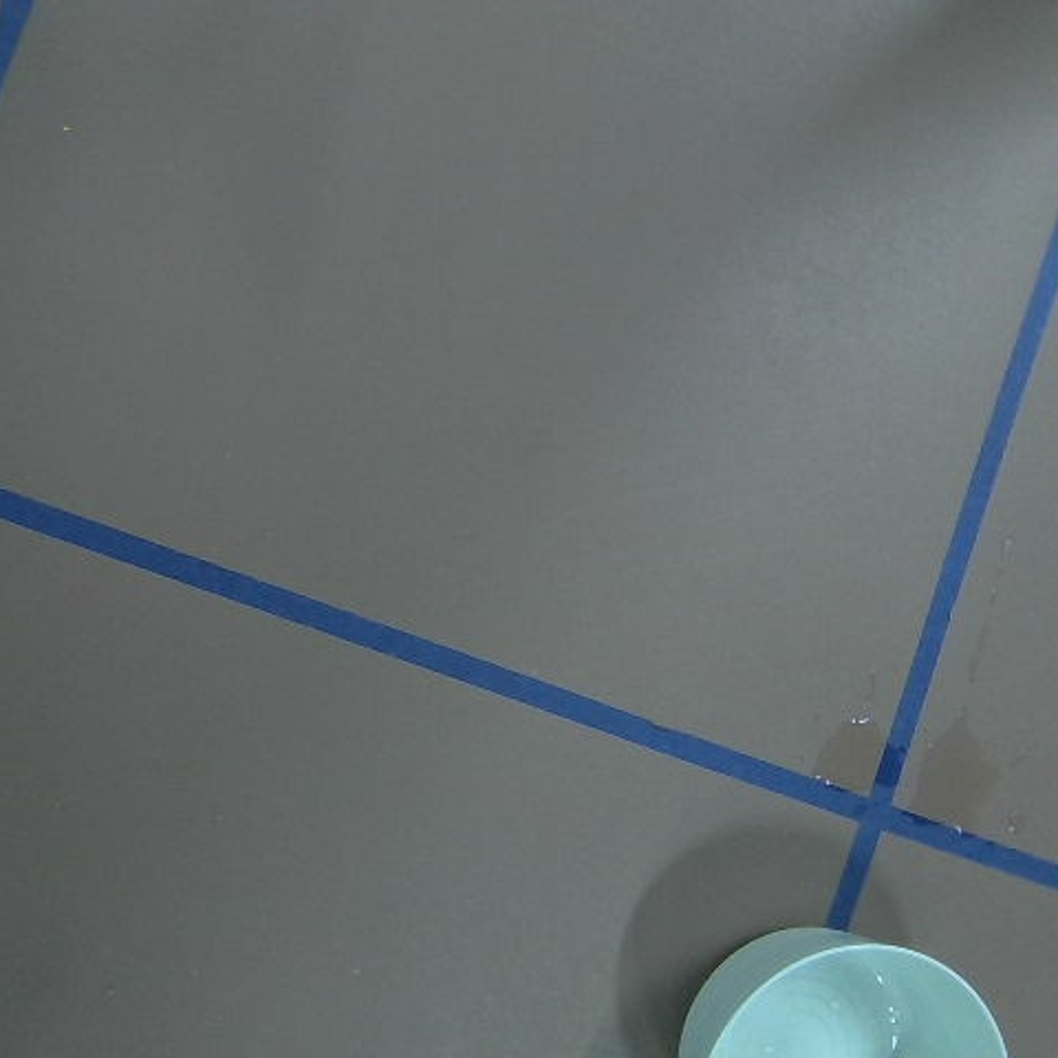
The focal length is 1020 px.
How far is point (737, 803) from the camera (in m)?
0.396
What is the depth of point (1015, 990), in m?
0.413
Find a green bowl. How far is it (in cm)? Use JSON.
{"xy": [801, 992], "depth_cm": 39.5}
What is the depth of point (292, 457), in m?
0.371
